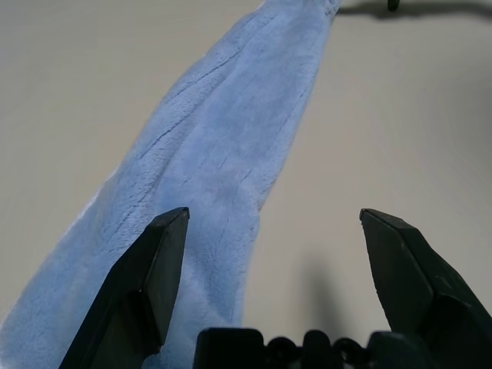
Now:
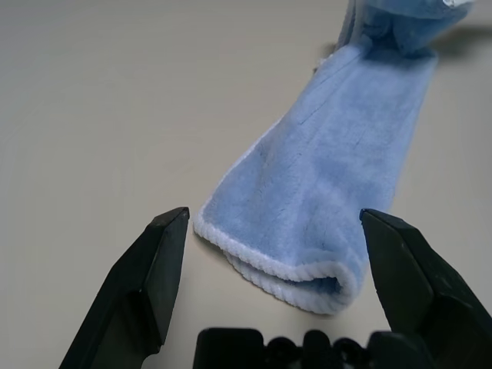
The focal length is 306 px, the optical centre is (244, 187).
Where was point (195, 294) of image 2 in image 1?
hidden
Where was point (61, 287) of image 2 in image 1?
out of view
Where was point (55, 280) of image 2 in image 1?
out of view
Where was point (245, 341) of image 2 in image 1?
on the gripper
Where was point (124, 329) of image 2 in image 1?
on the gripper
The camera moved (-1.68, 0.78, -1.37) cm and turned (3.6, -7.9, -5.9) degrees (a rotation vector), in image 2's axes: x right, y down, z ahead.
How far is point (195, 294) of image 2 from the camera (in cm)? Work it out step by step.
Match in image 1: hidden, so can't triangulate
Estimated depth ~ 16.3 cm
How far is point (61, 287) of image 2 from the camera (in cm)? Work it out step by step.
Match in image 1: out of view, so can't triangulate
Estimated depth ~ 16.7 cm
